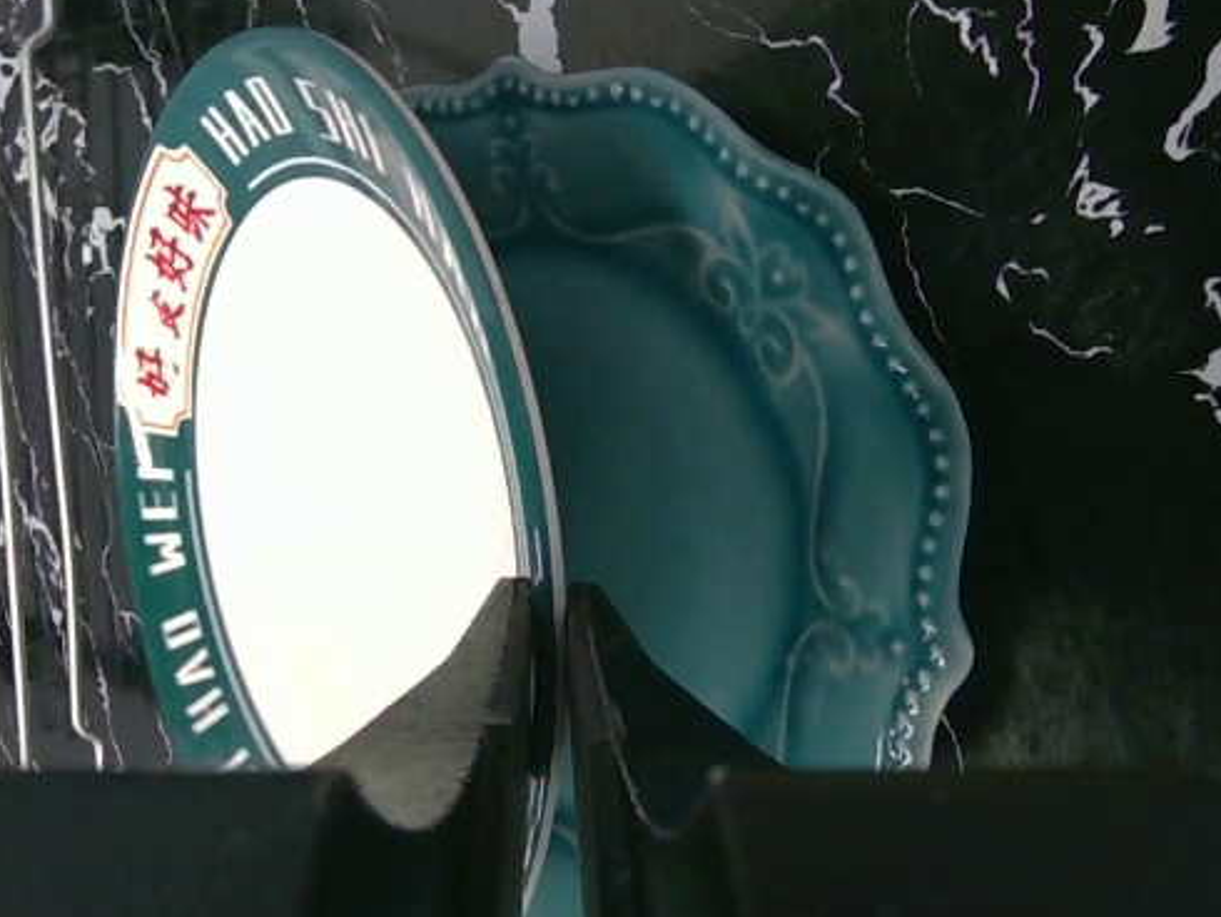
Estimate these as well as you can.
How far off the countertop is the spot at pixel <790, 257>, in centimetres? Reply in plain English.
Relative to the countertop, the height of the spot at pixel <790, 257> is 2.1 centimeters.
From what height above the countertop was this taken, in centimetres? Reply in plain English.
The lens's height over the countertop is 18.9 centimeters.
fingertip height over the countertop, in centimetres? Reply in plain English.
The tool tip's height over the countertop is 7.2 centimeters.
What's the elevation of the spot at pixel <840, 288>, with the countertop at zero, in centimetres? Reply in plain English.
Relative to the countertop, the height of the spot at pixel <840, 288> is 2.3 centimeters.
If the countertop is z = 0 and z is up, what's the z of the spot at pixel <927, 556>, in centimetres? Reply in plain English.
Measured up from the countertop, the spot at pixel <927, 556> is at 2.4 centimeters.
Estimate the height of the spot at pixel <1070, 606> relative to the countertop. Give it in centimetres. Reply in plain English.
Measured up from the countertop, the spot at pixel <1070, 606> is at 0.0 centimeters.
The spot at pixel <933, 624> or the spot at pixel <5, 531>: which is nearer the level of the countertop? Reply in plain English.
Of the spot at pixel <933, 624> and the spot at pixel <5, 531>, the spot at pixel <5, 531> is lower.
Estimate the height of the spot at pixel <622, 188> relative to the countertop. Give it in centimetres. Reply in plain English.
Relative to the countertop, the height of the spot at pixel <622, 188> is 1.7 centimeters.
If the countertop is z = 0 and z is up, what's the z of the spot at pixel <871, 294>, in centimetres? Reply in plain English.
Relative to the countertop, the height of the spot at pixel <871, 294> is 2.2 centimeters.
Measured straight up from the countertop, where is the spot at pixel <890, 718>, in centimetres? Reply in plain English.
Relative to the countertop, the height of the spot at pixel <890, 718> is 2.4 centimeters.
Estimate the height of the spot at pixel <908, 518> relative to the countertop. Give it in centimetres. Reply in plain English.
Measured up from the countertop, the spot at pixel <908, 518> is at 2.2 centimeters.
